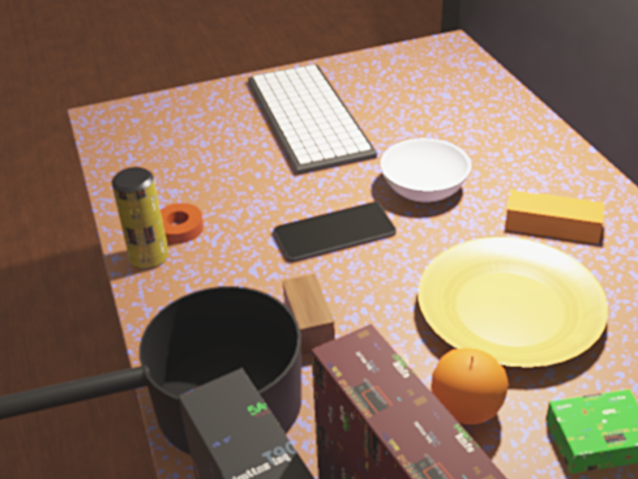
Query: Work out how far the bowl at pixel (425, 169) is from the camera's viewpoint. Reply in plain English.
Result: In camera coordinates, the bowl at pixel (425, 169) has a depth of 49.6 in.
Query: Determine whether the box at pixel (602, 431) is located at a distance greater than 50 in from the camera.
Result: no
Query: What's the camera's distance to the block at pixel (309, 311)? Reply in plain English.
Result: From where the picture was taken, the block at pixel (309, 311) is about 38.8 in away.
Query: What's the distance to point (574, 470) from the camera position? Reply in plain English.
Result: In camera coordinates, point (574, 470) has a depth of 33.6 in.
Query: Check whether point (260, 449) lies at a greater depth than point (598, 111).
Result: no
Query: How far from point (633, 38) is the box at pixel (602, 431)? Reply in plain English.
Result: In the real scene, the box at pixel (602, 431) and point (633, 38) are separated by 22.4 in, point to point.
